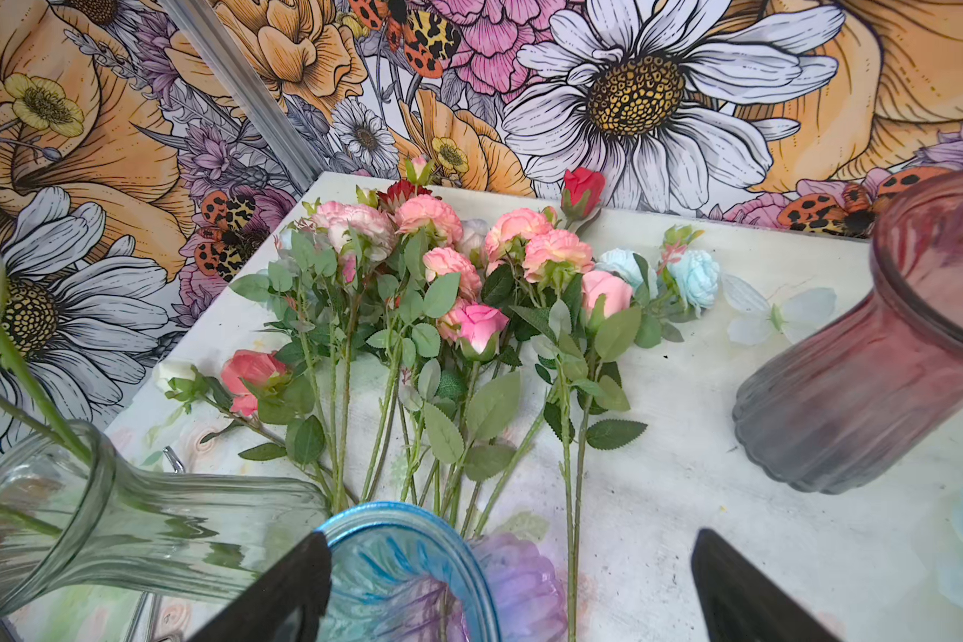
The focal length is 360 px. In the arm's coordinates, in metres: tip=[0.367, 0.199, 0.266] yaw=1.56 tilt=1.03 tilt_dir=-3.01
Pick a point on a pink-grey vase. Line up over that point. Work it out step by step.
Pink-grey vase: pixel (850, 397)
Spot straight below the gripper: (575, 566)
Error right in the image ≈ 0.171 m
Error up in the image ≈ 0.078 m
Image right, in the arm's axes = (cos(yaw), sin(yaw)) = (cos(1.56), sin(1.56)) = (0.011, 1.000)
Image up, in the arm's axes = (-sin(yaw), cos(yaw)) = (-1.000, 0.011)
Move = error right × image right + error up × image up = 0.171 × (0.011, 1.000) + 0.078 × (-1.000, 0.011) = (-0.076, 0.172) m
Target = tip + move = (0.367, 0.199) + (-0.076, 0.172) = (0.291, 0.371) m
Length of the move = √((-0.076)² + 0.172²) = 0.188 m
Lined up already (within 0.02 m)? 0.188 ≥ 0.02, so no
